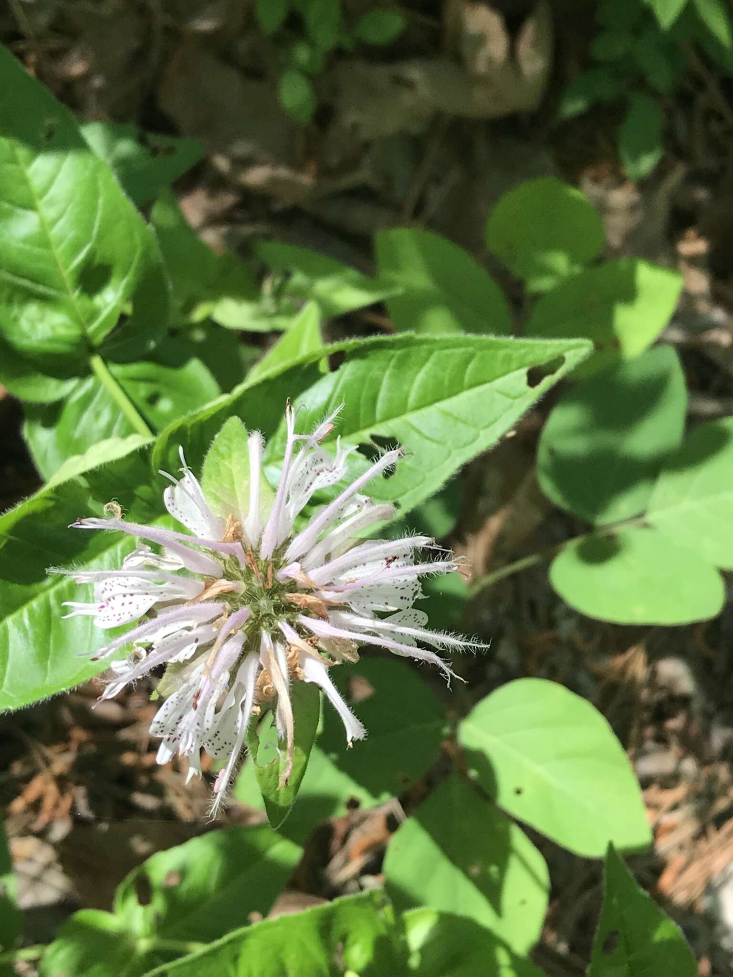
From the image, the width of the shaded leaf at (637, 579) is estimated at 1.8cm.
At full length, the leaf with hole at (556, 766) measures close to 4.0cm.
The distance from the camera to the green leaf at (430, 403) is 17.2cm.
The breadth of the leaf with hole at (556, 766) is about 2.4cm.
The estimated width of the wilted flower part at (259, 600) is 5.0cm.
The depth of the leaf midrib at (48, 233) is 18.3cm.
